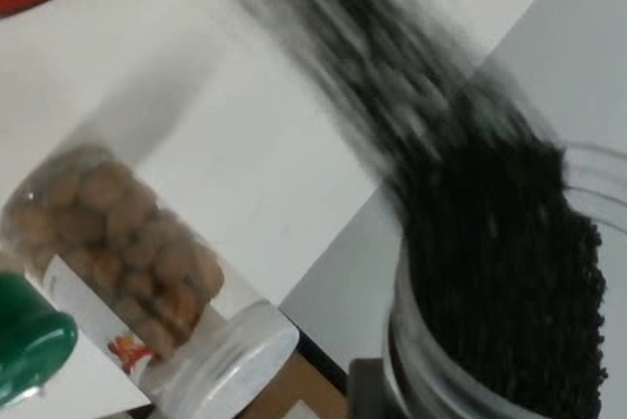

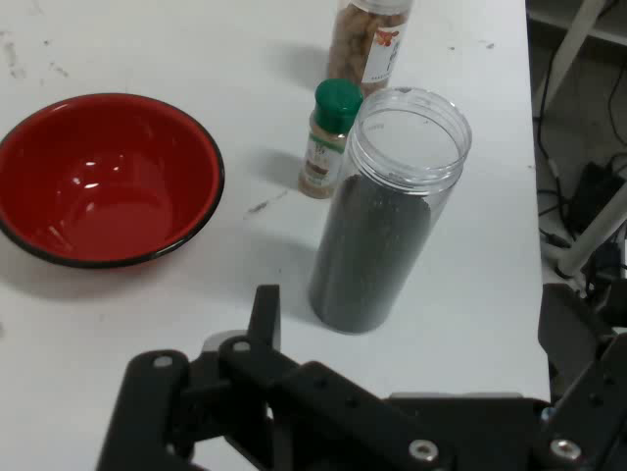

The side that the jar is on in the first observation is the left.
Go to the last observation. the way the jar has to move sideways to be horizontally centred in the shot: left.
